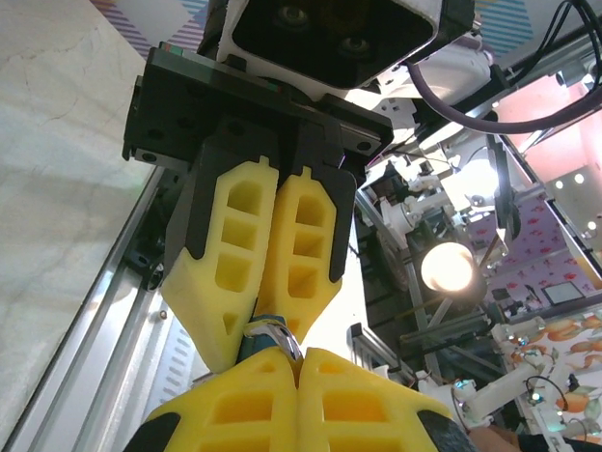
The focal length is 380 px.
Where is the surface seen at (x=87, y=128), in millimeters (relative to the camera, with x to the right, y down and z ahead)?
(-243, -110, 424)

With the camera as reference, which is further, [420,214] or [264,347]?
[420,214]

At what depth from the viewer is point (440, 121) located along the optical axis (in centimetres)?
43.9

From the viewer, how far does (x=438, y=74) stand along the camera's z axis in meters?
0.337

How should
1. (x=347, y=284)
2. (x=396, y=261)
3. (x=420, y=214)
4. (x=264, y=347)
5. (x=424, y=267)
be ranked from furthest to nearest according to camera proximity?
1. (x=396, y=261)
2. (x=420, y=214)
3. (x=424, y=267)
4. (x=347, y=284)
5. (x=264, y=347)

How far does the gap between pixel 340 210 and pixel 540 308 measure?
11.761ft

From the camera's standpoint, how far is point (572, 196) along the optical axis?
3594mm

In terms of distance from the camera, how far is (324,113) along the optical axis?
0.493 ft

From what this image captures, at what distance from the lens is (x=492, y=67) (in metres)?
0.389

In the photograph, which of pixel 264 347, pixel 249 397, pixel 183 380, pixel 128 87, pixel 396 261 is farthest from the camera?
pixel 396 261

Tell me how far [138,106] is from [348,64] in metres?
0.071

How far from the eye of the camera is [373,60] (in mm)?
107

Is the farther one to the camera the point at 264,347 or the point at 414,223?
the point at 414,223

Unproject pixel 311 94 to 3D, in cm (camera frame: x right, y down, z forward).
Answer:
(0.4, -5.1, 14.8)

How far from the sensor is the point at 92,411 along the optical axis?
30.1 centimetres

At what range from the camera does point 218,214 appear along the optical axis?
0.113 m

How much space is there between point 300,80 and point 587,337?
3.454 metres

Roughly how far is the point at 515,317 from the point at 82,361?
3392 millimetres

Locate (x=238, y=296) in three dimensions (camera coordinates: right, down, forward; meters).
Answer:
(-0.019, 0.021, 0.113)

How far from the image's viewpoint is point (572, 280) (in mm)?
3196

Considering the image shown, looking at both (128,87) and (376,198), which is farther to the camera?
(376,198)

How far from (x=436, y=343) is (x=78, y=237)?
3479 mm

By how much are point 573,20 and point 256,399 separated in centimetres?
73.1
